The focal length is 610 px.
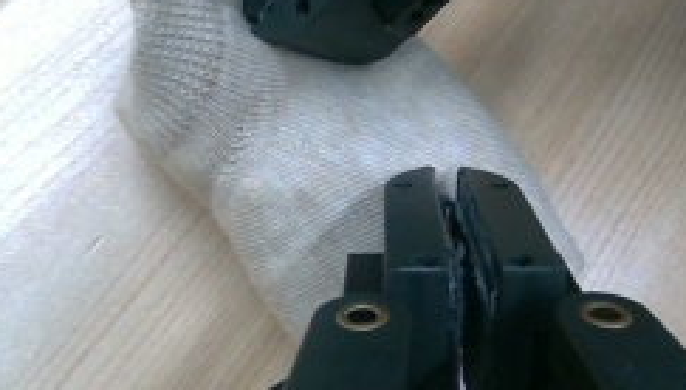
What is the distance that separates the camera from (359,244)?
0.309 ft

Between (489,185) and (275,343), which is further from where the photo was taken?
(275,343)

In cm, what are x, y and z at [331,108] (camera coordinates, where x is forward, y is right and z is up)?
(9.9, -0.1, 1.4)

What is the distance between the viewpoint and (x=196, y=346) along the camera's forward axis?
0.383 feet

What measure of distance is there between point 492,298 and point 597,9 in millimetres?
114

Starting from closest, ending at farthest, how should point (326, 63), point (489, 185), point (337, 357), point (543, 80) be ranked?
point (337, 357) → point (489, 185) → point (326, 63) → point (543, 80)

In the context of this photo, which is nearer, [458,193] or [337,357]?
[337,357]

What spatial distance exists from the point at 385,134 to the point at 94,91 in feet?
0.210

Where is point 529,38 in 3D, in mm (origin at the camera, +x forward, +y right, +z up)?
(148, 45, 38)

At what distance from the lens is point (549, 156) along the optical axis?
139 millimetres

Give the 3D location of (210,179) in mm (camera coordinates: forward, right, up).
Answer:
(97, -20, 2)

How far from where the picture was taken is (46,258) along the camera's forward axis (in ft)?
0.387

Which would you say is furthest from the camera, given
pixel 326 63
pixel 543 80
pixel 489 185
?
pixel 543 80

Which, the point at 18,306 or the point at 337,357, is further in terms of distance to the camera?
the point at 18,306

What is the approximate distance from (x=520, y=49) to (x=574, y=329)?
0.332 feet

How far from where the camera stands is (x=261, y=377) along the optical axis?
0.117 m

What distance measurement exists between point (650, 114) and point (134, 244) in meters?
0.122

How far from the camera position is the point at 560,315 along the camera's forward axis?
0.062m

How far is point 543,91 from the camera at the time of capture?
14.4 centimetres

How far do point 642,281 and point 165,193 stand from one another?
0.105 m

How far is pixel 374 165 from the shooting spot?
97 millimetres

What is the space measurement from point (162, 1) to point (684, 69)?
5.09 inches

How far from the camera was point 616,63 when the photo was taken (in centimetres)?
14.9
